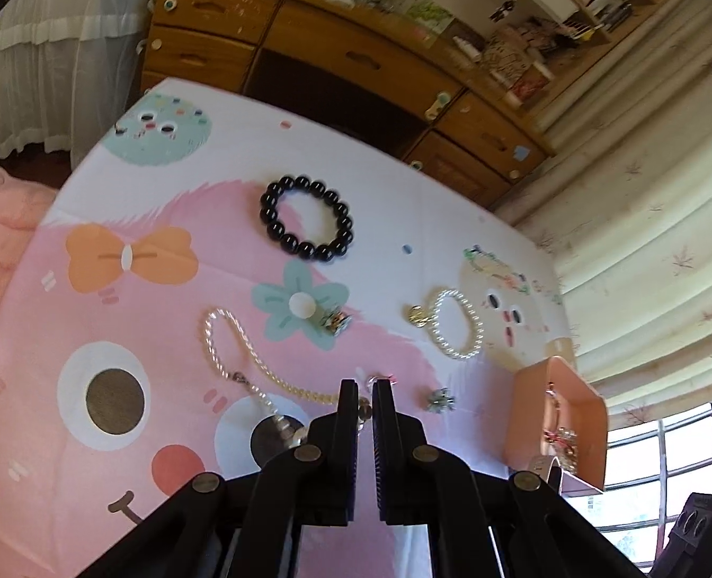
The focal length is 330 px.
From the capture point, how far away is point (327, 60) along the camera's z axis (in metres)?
0.65

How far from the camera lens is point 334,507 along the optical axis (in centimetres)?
5.9

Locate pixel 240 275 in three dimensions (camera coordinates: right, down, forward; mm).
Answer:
(-85, -11, 231)

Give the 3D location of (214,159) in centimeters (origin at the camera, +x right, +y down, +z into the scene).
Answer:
(-13.2, -12.3, 26.8)

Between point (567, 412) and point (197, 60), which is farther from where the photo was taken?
point (197, 60)

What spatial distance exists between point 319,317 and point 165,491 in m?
0.17

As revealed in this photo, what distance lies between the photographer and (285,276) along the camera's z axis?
249 millimetres

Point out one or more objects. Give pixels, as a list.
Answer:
- black bracelet (306, 223)

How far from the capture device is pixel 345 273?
0.28m

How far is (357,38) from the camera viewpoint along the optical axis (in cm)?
59.6

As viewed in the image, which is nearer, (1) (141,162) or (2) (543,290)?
(1) (141,162)

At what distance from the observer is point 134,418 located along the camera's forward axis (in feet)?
0.50

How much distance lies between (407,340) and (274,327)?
11.5cm

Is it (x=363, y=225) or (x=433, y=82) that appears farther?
(x=433, y=82)

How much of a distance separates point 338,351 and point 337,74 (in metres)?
0.73

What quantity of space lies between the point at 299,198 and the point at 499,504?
284 mm

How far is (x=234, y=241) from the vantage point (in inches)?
9.50

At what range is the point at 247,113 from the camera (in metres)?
0.32
